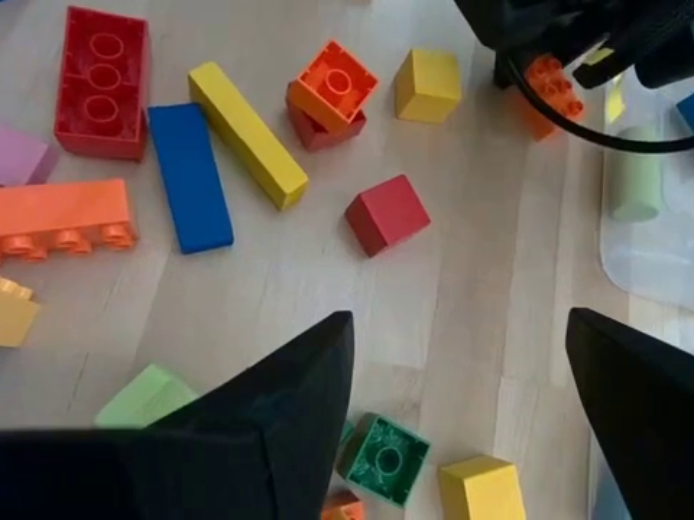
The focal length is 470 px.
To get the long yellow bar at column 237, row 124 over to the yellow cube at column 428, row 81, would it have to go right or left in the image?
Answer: Right.
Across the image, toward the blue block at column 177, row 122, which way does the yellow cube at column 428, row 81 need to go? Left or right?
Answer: Left.
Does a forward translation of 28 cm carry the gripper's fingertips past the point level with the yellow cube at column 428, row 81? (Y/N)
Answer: Y.
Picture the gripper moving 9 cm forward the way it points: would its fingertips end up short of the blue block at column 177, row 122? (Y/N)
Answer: Y.
